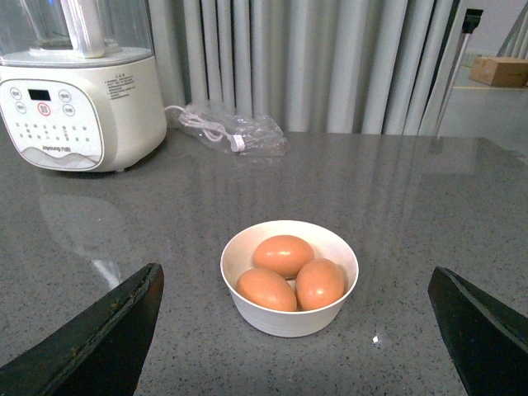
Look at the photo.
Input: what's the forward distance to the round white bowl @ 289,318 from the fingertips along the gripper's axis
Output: Estimated 9.7 cm.
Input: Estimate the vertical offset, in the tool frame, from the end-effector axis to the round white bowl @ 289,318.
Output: The round white bowl @ 289,318 is 13.2 cm down.
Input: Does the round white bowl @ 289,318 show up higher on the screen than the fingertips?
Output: No.
